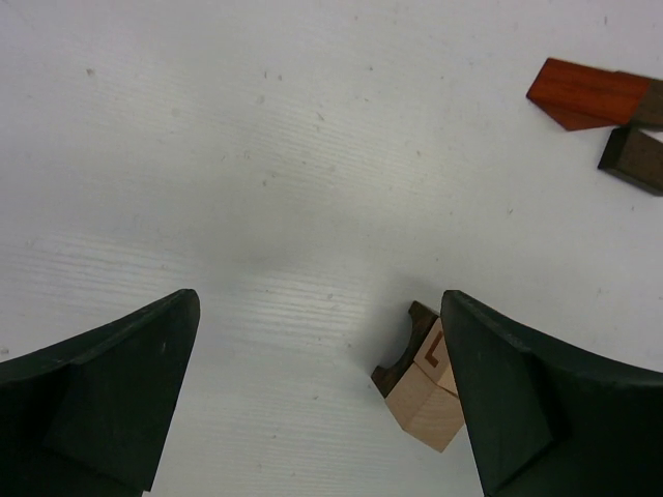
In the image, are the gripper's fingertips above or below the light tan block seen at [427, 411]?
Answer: above
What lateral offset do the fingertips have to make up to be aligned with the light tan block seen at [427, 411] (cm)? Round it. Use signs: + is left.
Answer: -6
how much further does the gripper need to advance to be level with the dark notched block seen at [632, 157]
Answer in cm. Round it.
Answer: 14
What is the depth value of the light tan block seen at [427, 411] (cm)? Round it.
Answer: 21
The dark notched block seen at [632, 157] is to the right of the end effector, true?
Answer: yes
